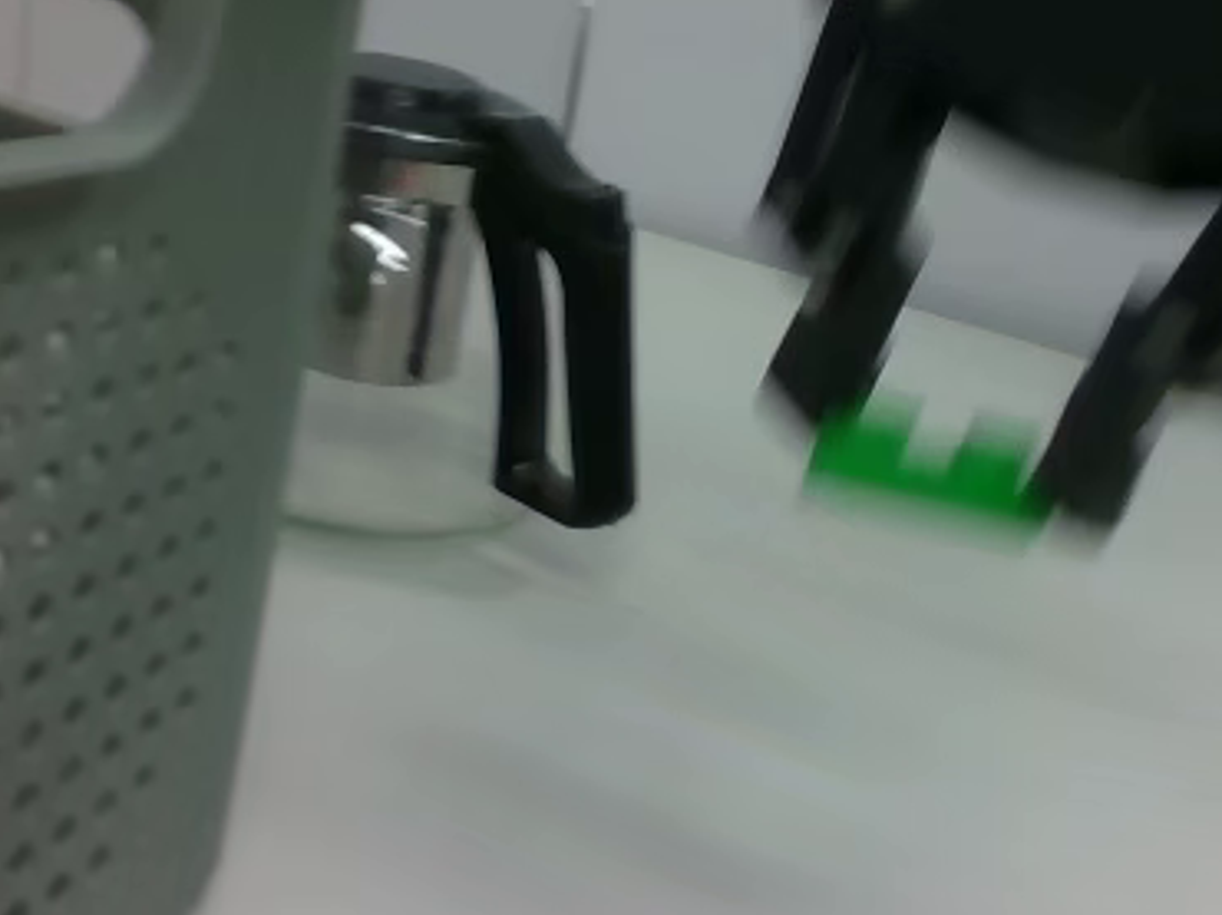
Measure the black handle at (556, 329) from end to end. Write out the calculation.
Real size ≈ 10.5 cm
Opposite edges: (550, 128), (563, 524)
Apparent size = √((563 - 550)² + (524 - 128)²) = 396 px
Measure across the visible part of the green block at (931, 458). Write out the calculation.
Real size ≈ 3.7 cm
Opposite edges: (818, 436), (1028, 478)
Apparent size = √((1028 - 818)² + (478 - 436)²) = 214 px
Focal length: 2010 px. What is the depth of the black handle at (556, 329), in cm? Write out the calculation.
Depth = focal length · real size / apparent size = 2010 · 10.5 / 396 = 53.3 cm
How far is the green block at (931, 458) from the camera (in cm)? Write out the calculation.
Depth = focal length · real size / apparent size = 2010 · 3.7 / 214 = 34.8 cm
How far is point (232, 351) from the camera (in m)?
0.31
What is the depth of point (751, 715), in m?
0.50
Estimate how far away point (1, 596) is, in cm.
27.5
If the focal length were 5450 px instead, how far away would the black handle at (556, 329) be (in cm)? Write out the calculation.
Depth = focal length · real size / apparent size = 5450 · 10.5 / 396 = 144.5 cm
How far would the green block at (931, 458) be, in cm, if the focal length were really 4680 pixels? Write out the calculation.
Depth = focal length · real size / apparent size = 4680 · 3.7 / 214 = 80.9 cm
